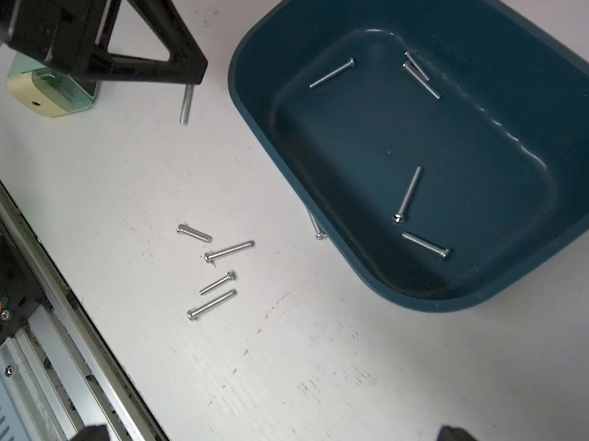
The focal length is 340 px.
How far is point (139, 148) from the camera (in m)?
0.364
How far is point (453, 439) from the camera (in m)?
0.089
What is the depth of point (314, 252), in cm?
27.7
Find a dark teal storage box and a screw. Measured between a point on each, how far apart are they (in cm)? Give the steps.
Dark teal storage box: pixel (529, 142), depth ≈ 24.5 cm
Screw: pixel (400, 215), depth ≈ 25.8 cm
Gap in the image plane ≈ 9.8 cm
Depth gap = 25.8 - 24.5 = 1.3 cm
Distance = √(gap in the image plane² + depth gap²) = √(9.8² + 1.3²) = 9.9 cm
